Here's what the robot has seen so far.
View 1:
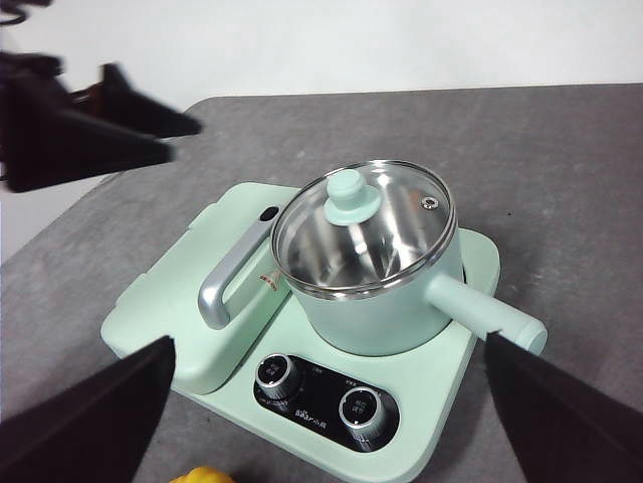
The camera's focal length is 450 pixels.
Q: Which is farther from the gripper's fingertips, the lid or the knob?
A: knob
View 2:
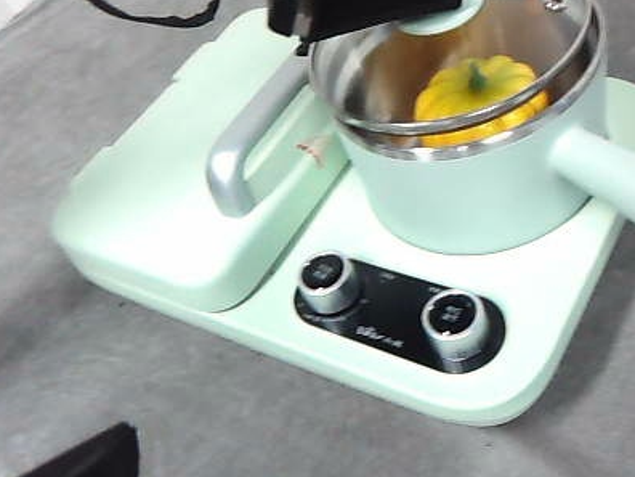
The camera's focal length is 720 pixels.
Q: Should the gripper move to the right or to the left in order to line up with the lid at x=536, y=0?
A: right
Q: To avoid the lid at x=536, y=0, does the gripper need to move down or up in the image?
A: down
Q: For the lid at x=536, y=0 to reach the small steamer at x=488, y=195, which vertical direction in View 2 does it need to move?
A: down
